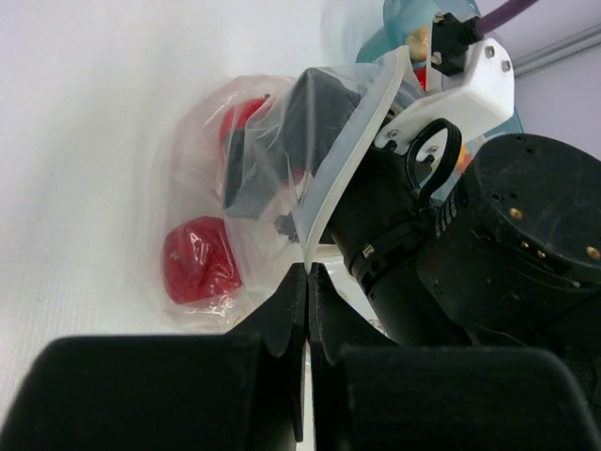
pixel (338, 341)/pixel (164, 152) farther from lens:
Pixel (164, 152).
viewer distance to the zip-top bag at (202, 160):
0.308 meters.
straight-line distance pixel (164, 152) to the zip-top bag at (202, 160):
0.032 meters.
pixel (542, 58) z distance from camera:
0.737 meters.
